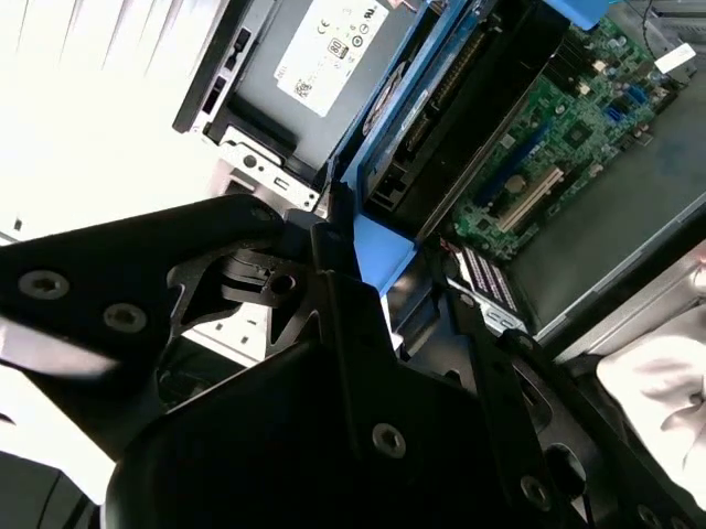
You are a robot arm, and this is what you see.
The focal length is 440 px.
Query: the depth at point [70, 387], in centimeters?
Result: 6.4 centimeters, roughly.
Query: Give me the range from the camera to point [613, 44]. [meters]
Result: Close to 0.385 meters.
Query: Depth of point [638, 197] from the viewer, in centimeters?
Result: Estimated at 39.0 centimeters.
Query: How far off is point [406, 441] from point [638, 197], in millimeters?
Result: 416 millimeters
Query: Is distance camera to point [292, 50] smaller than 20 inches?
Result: yes
